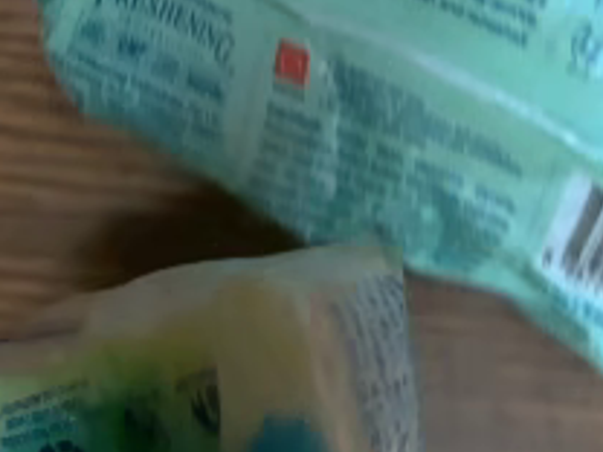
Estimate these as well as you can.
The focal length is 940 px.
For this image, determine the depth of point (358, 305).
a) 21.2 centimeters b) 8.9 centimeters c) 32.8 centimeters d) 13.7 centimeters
b
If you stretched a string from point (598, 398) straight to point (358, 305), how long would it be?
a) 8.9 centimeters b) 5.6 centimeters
a
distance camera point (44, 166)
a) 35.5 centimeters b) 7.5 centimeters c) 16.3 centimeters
c
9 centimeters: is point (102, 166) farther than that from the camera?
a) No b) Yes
b
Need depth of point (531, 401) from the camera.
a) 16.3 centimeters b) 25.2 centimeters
a
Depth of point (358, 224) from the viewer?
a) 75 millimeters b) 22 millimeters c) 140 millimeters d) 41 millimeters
c
